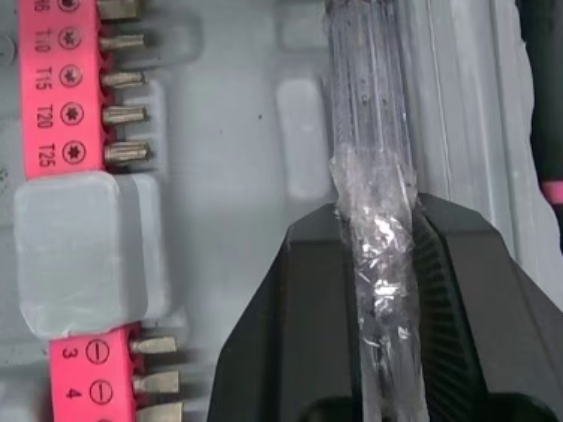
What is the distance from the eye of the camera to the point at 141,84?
122mm

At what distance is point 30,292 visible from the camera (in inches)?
4.65

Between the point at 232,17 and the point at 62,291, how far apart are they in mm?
66

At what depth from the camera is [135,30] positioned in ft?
0.415

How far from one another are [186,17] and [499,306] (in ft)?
0.304

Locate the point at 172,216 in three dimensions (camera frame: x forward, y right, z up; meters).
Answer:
(0.125, -0.023, -0.001)

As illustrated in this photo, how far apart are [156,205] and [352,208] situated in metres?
0.045

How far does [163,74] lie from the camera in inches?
4.97

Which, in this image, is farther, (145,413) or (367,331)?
(145,413)

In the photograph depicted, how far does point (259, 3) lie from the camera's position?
0.124 meters

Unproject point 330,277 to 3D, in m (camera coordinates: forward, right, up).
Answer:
(0.073, 0.006, -0.008)

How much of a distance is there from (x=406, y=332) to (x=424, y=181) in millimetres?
33

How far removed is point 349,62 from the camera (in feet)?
0.344

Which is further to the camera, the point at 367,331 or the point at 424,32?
the point at 424,32

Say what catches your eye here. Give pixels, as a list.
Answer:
- clear-handled screwdriver (364, 87)

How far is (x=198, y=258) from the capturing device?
126 mm

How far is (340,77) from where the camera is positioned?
0.106 metres

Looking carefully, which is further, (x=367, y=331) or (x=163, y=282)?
(x=163, y=282)
